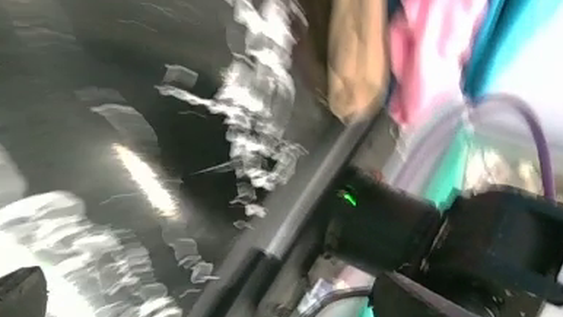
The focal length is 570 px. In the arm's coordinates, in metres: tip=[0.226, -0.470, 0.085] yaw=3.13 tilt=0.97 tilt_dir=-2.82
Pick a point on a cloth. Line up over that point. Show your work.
Cloth: pixel (444, 0)
Spot straight below the gripper: (30, 191)
Offset right in the image ≈ 0.199 m
Offset up in the image ≈ 0.032 m
Image right, in the arm's axes = (cos(yaw), sin(yaw)) = (cos(3.13), sin(3.13)) = (-1.000, 0.012)
Image up, in the arm's axes = (-sin(yaw), cos(yaw)) = (-0.012, -1.000)
Move = offset right × image right + offset up × image up = 0.199 × (-1.000, 0.012) + 0.032 × (-0.012, -1.000) = (-0.199, -0.030) m
New position = tip + move = (0.226, -0.470) + (-0.199, -0.030) = (0.027, -0.500) m
Distance to move = √((-0.199)² + (-0.030)²) = 0.201 m
Lined up before the move (within 0.02 m)? 0.201 ≥ 0.02, so no
